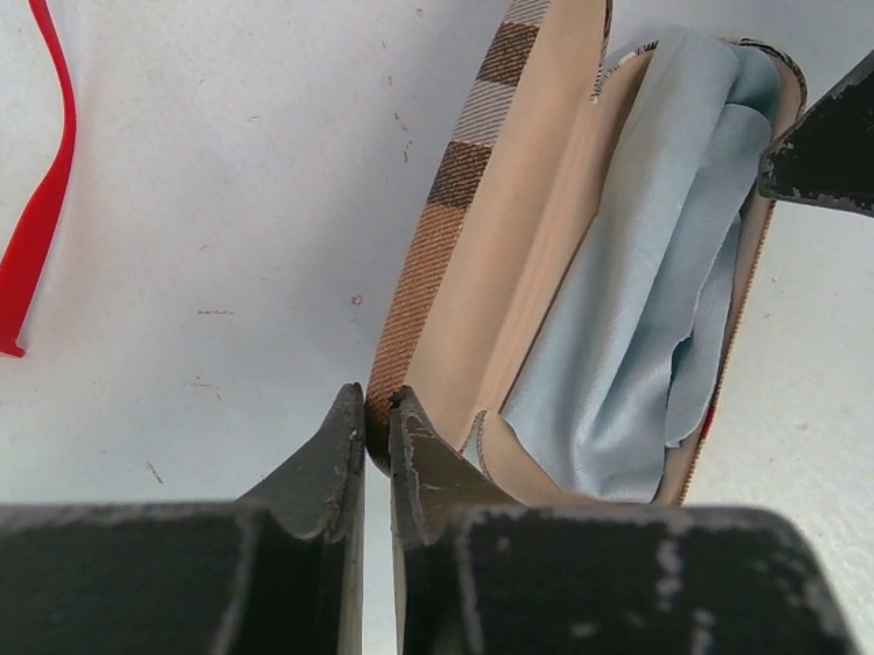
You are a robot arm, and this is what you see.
the pale blue cloth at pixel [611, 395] depth from viewpoint (centimetres): 18.4
lateral correction for the brown case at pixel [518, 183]: right
the pale blue cloth horizontal offset from tool tip (centimetres; positive means right): 7.2
